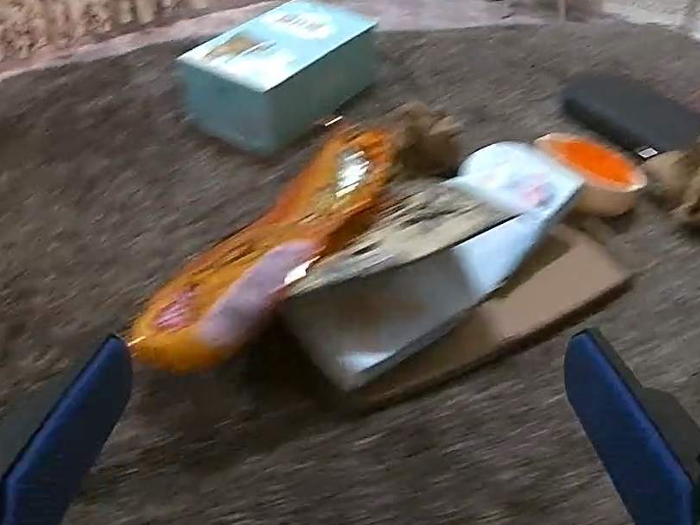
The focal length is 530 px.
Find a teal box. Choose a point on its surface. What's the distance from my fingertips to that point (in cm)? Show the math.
Where the fingertips would meet: at (343, 328), depth ≈ 13.1 cm
Teal box: at (256, 86), depth ≈ 27.0 cm
Forward = object depth - fingertip depth = 27.0 - 13.1 = 13.9 cm
Right of the fingertips ≈ -4.5 cm
Down from the fingertips ≈ -8.9 cm
Total distance = √(forward² + right² + down²) = √(13.9² + (-4.5)² + (-8.9)²) = 17.1 cm
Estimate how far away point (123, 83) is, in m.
0.360
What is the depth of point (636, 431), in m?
0.073
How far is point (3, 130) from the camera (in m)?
0.308
